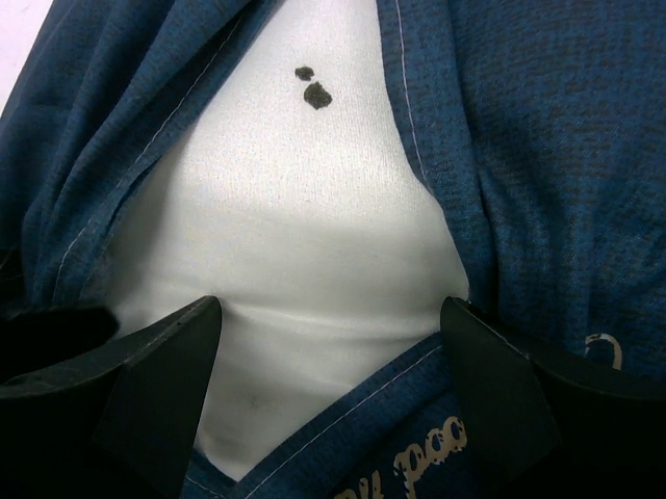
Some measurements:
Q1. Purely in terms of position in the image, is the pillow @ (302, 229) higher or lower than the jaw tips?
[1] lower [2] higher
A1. [2] higher

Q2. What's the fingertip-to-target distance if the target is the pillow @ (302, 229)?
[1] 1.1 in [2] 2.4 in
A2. [1] 1.1 in

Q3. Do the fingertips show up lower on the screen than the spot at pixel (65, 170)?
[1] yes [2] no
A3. [1] yes

